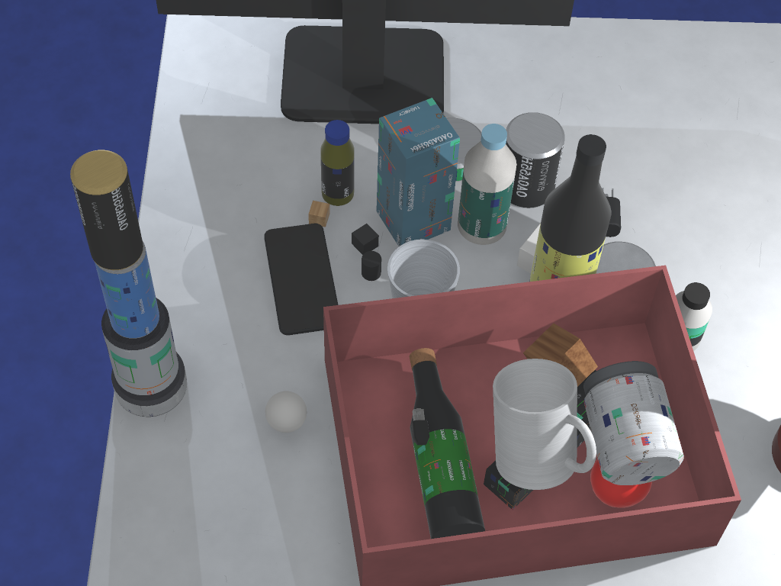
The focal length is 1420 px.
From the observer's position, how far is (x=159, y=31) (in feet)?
10.19

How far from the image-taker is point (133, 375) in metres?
1.59

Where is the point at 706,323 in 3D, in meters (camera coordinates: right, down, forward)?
(0.373, 0.036, 1.681)

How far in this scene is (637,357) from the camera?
1717 millimetres

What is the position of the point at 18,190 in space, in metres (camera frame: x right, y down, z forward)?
(-0.747, -0.206, 2.861)

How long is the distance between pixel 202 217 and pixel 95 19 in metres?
1.46

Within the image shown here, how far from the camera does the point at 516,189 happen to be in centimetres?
180.8

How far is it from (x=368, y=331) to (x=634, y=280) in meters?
0.32

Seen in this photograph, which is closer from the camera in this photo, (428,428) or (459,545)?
(459,545)

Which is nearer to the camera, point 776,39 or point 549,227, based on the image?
point 549,227

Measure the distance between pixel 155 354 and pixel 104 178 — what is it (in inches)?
11.58

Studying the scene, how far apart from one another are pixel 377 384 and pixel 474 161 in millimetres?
289

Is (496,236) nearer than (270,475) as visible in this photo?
No

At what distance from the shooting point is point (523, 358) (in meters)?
1.71

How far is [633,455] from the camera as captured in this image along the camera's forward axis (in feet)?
4.85

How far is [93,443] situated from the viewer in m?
2.56

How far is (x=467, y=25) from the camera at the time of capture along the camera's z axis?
6.602 ft

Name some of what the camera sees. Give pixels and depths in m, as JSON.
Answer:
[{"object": "bottle", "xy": [574, 219], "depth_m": 1.575}, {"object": "cap", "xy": [371, 265], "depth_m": 1.747}]
